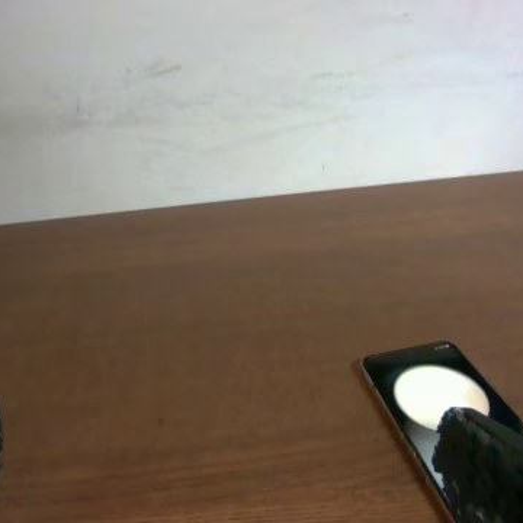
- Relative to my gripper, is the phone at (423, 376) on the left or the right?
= right
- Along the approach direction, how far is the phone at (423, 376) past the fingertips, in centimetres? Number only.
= 18.4
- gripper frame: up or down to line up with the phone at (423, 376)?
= down
